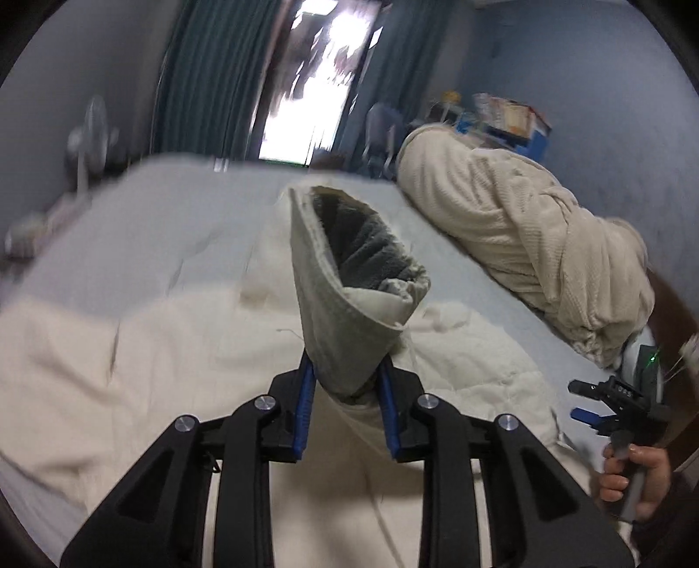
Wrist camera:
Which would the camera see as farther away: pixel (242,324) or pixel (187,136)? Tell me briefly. I'd go with pixel (187,136).
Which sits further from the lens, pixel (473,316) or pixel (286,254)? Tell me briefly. pixel (473,316)
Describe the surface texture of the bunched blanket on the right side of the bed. Soft and ribbed, with fine lines
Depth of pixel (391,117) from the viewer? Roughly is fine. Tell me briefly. 125 cm or so.
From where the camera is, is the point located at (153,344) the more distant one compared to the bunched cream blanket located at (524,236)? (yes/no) No.
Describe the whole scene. A black gripper with blue-edged fingers pinches a raised fold of cream cloth with a grey inside over a grey-covered bed. A bunched cream blanket lies on the right, and a hand holds another black device near the right edge. Blue-green curtains flank a bright window in the background.
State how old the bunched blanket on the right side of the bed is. Can't tell its age from the photo.
